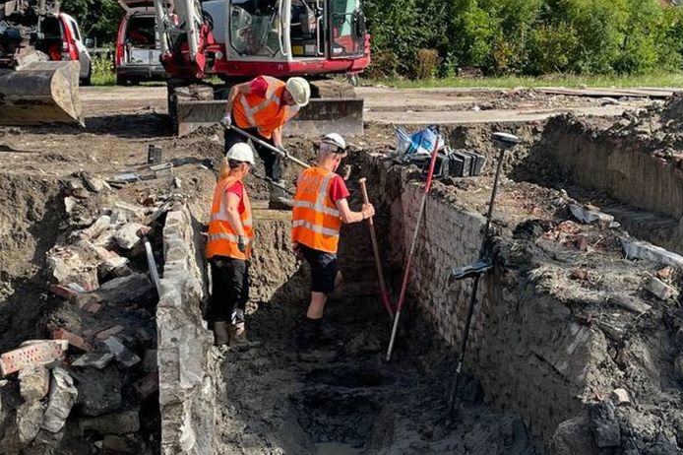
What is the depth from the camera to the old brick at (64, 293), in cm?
662.9
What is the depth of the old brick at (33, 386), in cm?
512.5
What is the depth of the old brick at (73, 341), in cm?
560.5
